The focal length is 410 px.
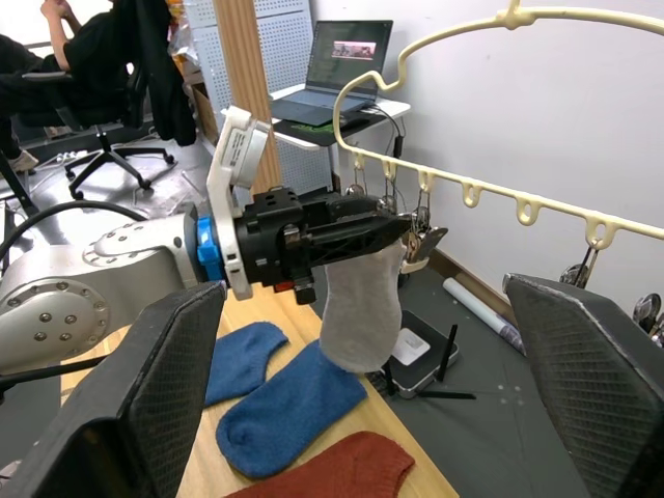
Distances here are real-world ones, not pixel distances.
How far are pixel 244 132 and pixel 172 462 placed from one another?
195mm

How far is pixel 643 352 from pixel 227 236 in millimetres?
211

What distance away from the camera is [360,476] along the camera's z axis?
33.4 cm

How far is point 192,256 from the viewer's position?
0.802 feet

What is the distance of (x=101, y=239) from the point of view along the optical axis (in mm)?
240

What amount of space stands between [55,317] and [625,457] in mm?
243

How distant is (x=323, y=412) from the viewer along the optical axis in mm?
380

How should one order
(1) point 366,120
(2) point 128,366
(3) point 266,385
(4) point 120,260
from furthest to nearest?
1. (1) point 366,120
2. (3) point 266,385
3. (4) point 120,260
4. (2) point 128,366

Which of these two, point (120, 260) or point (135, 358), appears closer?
point (135, 358)

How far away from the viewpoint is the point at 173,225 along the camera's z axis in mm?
245

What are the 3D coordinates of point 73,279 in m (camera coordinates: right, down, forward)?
(-0.137, 0.018, 0.212)

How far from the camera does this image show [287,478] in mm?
338

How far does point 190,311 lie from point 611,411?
3.05 inches

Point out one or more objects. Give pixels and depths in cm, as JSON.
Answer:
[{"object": "grey sock hanging", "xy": [359, 312], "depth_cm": 37.5}]

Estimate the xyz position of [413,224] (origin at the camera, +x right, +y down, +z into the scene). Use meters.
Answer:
(0.058, -0.015, 0.290)

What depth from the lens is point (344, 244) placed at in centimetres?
25.3

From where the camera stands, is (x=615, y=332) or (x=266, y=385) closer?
(x=615, y=332)

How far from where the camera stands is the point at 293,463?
0.355m
